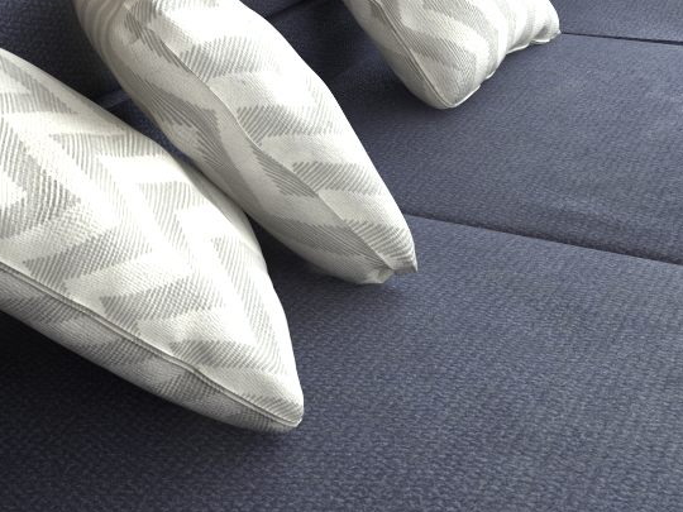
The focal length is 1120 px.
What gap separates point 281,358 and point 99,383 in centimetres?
19

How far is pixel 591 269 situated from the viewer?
47.2 inches

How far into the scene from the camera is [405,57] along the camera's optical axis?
62.6 inches

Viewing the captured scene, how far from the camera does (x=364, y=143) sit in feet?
5.05

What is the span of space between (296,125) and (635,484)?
0.44m

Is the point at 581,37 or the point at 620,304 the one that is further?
the point at 581,37

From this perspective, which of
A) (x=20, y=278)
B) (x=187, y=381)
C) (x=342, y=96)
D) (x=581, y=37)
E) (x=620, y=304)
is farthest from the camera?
(x=581, y=37)

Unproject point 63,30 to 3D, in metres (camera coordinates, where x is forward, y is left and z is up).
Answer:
(1.26, 0.32, 0.26)

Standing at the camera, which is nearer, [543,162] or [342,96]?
[543,162]

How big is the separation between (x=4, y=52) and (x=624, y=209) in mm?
732

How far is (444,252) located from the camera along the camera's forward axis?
1238mm

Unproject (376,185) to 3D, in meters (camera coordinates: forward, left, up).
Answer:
(1.12, -0.03, 0.07)

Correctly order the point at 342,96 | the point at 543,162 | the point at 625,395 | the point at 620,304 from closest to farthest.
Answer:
the point at 625,395 → the point at 620,304 → the point at 543,162 → the point at 342,96

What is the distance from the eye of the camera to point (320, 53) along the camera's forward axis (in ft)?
5.76

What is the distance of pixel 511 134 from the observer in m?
1.53

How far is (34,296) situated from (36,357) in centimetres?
27

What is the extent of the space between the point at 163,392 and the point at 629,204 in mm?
697

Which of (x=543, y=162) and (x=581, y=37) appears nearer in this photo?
(x=543, y=162)

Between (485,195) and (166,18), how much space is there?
552mm

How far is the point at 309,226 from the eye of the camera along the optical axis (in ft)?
3.58

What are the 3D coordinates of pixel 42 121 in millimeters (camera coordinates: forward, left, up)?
(890, 241, 108)

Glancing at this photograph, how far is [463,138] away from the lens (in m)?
1.53

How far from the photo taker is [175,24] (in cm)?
96
